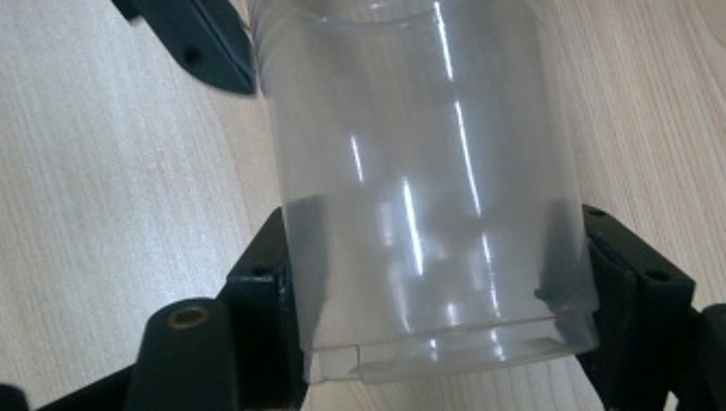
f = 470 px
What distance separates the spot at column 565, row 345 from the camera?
Estimated at 7.1 cm.

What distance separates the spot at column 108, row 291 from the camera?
Estimated at 18.4 cm.

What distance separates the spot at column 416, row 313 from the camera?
Estimated at 6.9 cm.

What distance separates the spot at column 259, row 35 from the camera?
Estimated at 8.5 cm.

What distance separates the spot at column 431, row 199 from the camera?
Estimated at 7.1 cm.

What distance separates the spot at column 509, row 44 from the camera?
Estimated at 7.5 cm.

